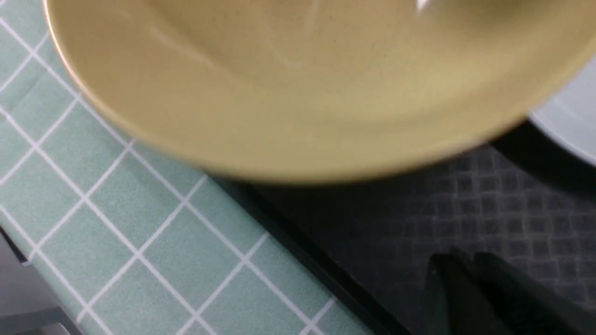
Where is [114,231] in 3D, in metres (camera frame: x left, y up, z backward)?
(0.112, -0.032, -0.246)

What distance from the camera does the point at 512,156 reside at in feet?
0.716

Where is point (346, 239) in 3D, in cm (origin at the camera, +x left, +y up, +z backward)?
(-2.1, -3.4, -22.1)

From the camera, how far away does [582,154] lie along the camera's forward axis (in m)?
0.184

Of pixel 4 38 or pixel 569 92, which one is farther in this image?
pixel 4 38

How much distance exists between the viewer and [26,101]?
0.270 metres

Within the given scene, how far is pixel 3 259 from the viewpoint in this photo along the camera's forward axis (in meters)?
0.253

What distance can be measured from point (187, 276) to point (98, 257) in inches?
2.22

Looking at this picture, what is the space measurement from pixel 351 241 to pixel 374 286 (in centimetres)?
2.5

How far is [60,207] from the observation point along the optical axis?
254mm

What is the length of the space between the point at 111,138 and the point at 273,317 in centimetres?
14.3

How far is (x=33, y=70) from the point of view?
0.896 feet

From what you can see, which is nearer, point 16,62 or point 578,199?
point 578,199

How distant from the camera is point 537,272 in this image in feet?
0.678

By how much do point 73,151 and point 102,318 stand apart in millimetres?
100

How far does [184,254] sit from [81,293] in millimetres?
66

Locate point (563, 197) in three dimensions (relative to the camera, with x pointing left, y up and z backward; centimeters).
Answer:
(-12.8, -1.1, -21.2)

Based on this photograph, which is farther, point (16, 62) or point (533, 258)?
point (16, 62)

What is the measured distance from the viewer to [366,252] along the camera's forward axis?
8.59 inches

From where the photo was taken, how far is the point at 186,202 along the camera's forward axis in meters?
0.241
